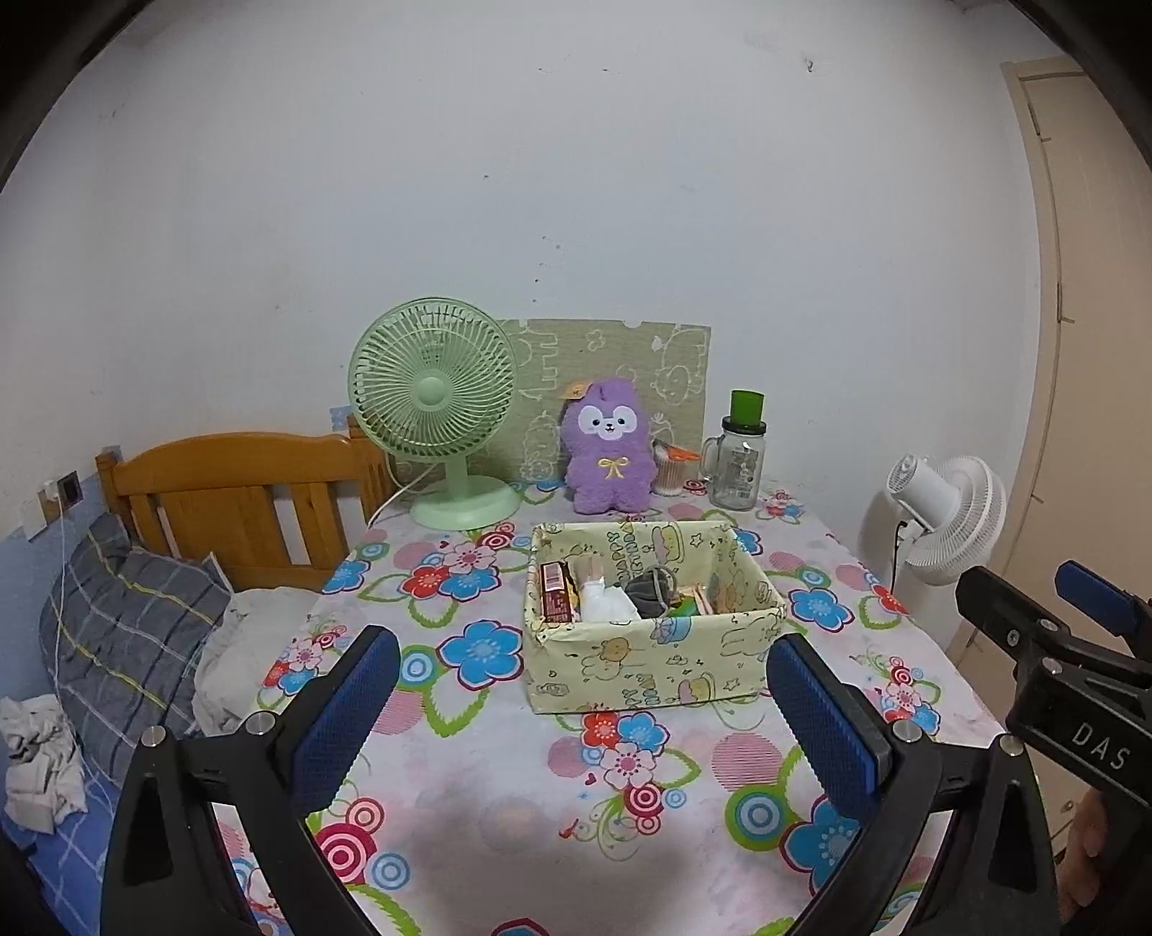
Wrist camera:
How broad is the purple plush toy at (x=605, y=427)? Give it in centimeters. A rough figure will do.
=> ~13 centimeters.
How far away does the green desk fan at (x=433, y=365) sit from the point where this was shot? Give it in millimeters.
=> ~490 millimeters.
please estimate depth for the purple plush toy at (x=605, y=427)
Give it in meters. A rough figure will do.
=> ~0.67 meters.
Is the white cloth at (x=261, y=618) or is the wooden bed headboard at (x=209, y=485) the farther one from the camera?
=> The wooden bed headboard.
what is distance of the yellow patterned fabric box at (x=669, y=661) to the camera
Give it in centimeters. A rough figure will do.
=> ~31 centimeters.
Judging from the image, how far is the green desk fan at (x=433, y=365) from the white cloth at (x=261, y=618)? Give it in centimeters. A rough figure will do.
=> ~46 centimeters.
